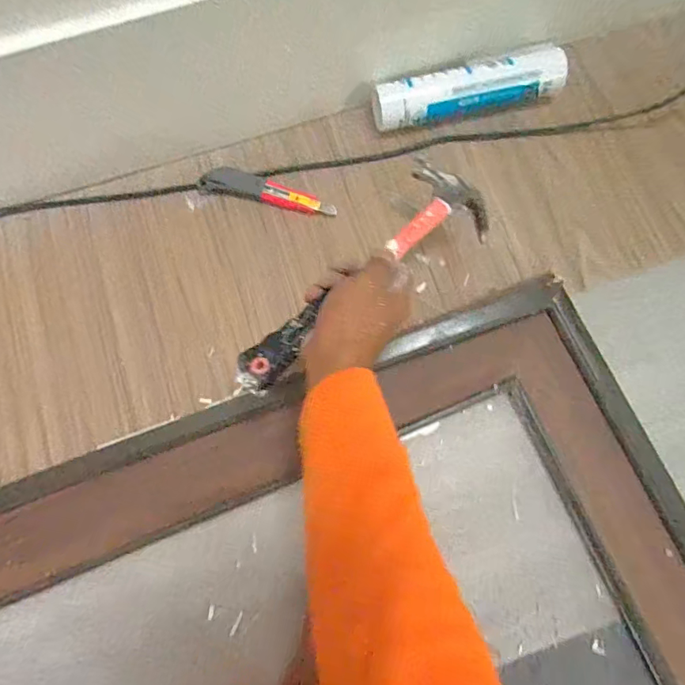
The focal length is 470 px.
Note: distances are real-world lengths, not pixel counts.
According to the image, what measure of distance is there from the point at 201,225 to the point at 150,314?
11.4 centimetres

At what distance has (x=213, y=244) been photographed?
530 mm

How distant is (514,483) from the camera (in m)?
0.473

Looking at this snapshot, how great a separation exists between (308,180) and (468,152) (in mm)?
191

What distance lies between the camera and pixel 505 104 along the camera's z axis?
54.6cm

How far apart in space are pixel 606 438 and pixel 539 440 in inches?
2.77

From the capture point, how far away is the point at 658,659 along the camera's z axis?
426 mm

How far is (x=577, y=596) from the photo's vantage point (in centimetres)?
44.8

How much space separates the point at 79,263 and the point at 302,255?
25.3cm

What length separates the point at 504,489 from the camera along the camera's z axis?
0.473 metres

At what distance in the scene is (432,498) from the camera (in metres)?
0.473

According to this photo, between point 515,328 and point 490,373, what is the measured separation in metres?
0.054

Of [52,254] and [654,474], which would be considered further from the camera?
[52,254]

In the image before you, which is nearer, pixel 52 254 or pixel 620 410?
pixel 620 410

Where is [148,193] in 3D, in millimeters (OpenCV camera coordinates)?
(-226, -174, 550)

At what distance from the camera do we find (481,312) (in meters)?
0.484

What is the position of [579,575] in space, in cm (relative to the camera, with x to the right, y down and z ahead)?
(22.6, 22.2, 45.1)

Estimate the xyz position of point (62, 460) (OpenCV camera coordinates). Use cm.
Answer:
(-28.5, 12.0, 48.0)

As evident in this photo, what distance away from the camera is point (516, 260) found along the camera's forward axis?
527mm

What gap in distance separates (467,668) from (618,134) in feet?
1.986

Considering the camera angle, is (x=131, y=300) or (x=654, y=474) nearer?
(x=654, y=474)
